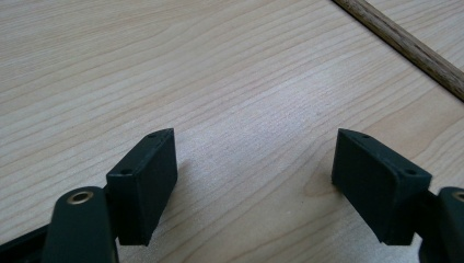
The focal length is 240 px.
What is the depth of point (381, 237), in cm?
6.8
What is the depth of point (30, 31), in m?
0.15
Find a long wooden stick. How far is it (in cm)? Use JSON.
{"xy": [424, 57], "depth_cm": 13.6}
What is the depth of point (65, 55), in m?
0.14
